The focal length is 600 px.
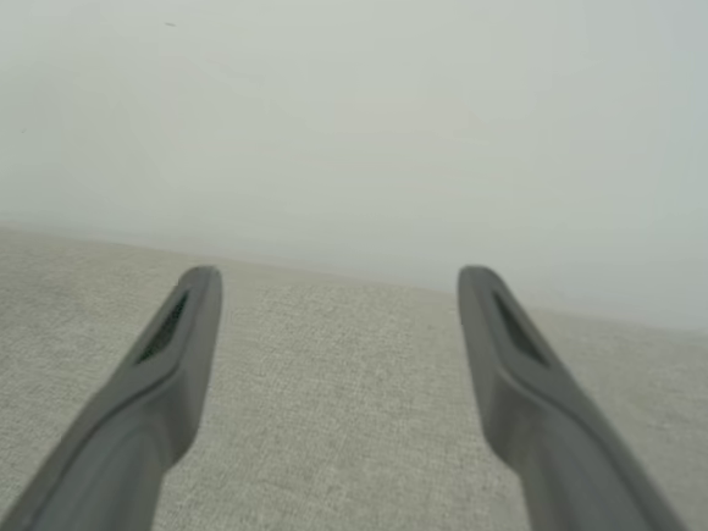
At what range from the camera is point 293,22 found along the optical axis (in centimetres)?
52.8

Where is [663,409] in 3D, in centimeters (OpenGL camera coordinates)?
(15.5, -7.2, -30.5)

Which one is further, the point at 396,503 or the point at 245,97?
the point at 245,97

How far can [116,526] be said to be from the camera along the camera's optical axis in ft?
0.223

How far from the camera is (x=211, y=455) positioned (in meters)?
0.262

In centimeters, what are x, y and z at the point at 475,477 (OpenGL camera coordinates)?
(5.1, -9.0, -25.6)

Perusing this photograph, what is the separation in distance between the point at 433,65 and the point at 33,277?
36.0cm

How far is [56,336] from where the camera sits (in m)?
0.343

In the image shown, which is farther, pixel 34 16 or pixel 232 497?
pixel 34 16

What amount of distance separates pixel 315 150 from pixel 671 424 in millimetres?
387

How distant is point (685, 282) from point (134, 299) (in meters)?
0.456

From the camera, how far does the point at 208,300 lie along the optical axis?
0.100 meters

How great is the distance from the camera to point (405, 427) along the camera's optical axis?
0.925 ft

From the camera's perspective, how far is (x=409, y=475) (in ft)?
0.839

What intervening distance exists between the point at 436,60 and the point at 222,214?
27.4 centimetres

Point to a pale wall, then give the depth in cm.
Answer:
[409,1], 49.4 cm

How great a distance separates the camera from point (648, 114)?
480 millimetres

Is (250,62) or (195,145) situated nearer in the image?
(250,62)
